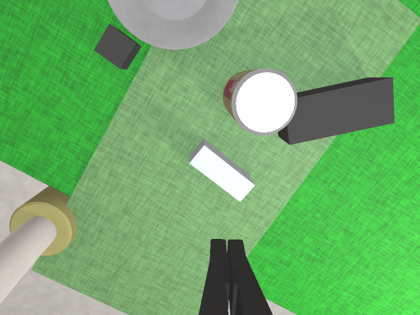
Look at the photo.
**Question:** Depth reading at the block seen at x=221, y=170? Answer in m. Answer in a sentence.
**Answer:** The block seen at x=221, y=170 appears at a camera distance of 0.381 m.

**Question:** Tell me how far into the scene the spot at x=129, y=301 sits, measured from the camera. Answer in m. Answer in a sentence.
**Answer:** Along the camera's viewing axis, the spot at x=129, y=301 is 0.483 m out.

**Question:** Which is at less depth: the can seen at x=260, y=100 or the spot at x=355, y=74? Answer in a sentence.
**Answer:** Checking the can seen at x=260, y=100 against the spot at x=355, y=74, the one with less depth is the can seen at x=260, y=100.

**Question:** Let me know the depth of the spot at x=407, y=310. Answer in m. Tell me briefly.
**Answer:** The spot at x=407, y=310 is at a depth of 0.511 m.

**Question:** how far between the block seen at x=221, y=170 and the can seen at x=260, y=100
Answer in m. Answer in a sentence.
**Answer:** A string stretched from the block seen at x=221, y=170 to the can seen at x=260, y=100 would measure 0.129 m.

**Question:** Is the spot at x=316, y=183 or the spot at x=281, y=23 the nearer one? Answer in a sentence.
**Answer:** Measured from the camera, the closer of the spot at x=316, y=183 and the spot at x=281, y=23 is the spot at x=281, y=23.

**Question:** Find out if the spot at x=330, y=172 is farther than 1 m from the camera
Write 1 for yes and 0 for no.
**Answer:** 0

